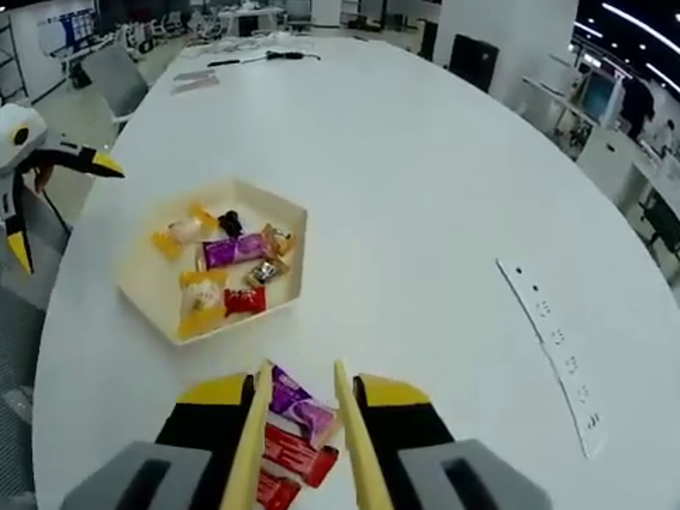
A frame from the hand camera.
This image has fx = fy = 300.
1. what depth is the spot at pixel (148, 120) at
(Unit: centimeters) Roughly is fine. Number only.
53
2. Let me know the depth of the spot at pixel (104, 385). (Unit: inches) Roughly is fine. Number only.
8
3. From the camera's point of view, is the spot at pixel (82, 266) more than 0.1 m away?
yes
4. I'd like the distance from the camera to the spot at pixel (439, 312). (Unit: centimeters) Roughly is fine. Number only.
30
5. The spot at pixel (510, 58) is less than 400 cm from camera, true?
yes
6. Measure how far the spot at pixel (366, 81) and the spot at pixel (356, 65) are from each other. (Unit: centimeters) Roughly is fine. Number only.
21
